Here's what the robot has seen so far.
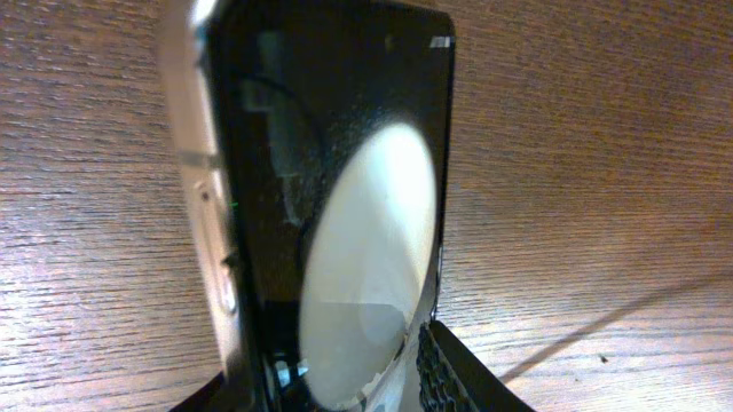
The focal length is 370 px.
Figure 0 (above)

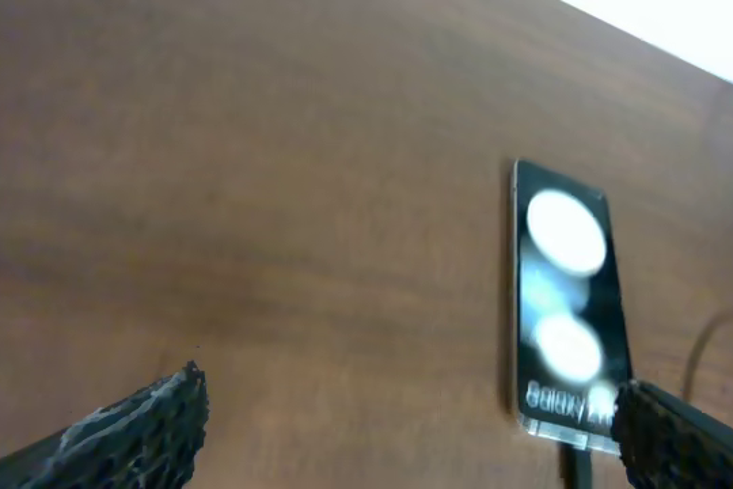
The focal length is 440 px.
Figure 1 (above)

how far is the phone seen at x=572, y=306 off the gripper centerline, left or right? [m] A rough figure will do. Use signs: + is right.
0.08
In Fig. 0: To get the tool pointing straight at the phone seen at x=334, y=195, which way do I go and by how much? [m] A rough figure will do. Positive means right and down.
[-0.01, -0.04]
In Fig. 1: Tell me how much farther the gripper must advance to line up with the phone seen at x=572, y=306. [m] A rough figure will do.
0.13
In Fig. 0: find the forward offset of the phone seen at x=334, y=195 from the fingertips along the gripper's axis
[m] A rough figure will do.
0.01
